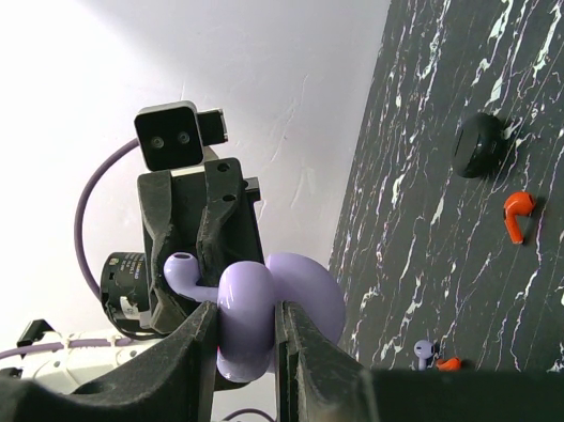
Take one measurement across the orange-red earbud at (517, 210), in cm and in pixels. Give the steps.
Real size ~ 2.8 cm
Edge pixels: (509, 234), (524, 191)
Size in the image = sqrt((524 - 509)**2 + (234 - 191)**2) = 46 px
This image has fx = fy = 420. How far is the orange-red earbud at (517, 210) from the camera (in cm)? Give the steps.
Distance = focal length * real size / size in the image = 420 * 2.8 / 46 = 25.6 cm
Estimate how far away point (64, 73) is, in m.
0.713
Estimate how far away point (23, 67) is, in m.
0.706
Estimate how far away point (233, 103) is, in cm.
74.1
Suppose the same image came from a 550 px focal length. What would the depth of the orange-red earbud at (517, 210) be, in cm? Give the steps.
Distance = focal length * real size / size in the image = 550 * 2.8 / 46 = 33.5 cm
